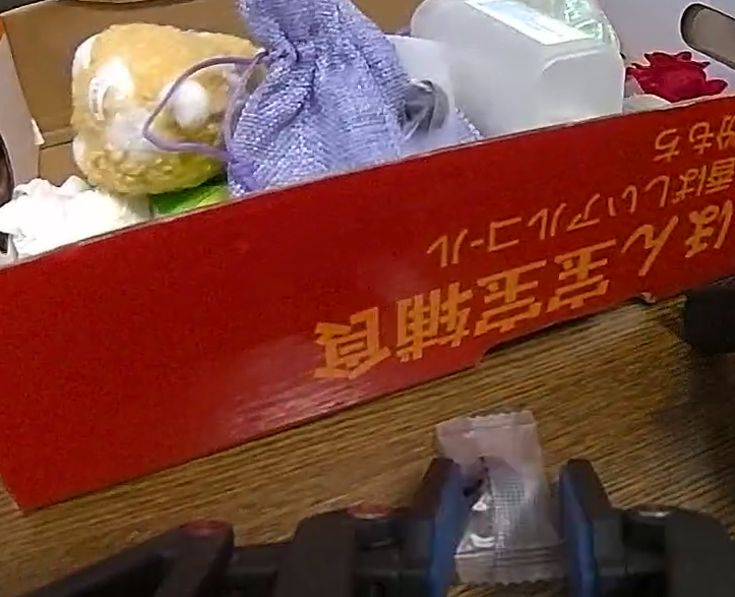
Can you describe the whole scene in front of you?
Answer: A box with printed writing on its side sits on a wooden surface, holding a mix of items such as a fuzzy plush-like object and a drawstring pouch. In front of the box, a small packet lies between the jaws of my gripper.
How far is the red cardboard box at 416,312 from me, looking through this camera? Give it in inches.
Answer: 7.3in
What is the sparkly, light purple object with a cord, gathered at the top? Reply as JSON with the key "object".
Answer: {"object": "drawstring pouch"}
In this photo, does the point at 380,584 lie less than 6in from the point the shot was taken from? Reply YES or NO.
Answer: YES
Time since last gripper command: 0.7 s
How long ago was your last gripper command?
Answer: 0.7 seconds ago
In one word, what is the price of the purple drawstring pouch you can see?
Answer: Unknown
